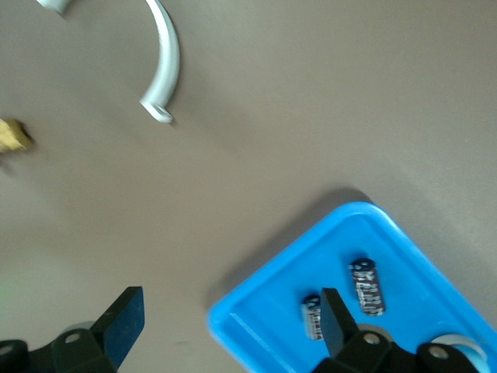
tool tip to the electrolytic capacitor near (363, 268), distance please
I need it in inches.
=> 8.6
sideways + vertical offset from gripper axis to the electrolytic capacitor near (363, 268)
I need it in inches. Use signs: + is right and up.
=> [5.3, -1.6]
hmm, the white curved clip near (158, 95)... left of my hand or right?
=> left
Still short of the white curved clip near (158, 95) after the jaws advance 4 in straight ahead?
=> Yes.
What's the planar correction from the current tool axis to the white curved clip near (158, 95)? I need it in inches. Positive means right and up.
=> [-3.6, 5.9]
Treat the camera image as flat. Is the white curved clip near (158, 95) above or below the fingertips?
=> Above.
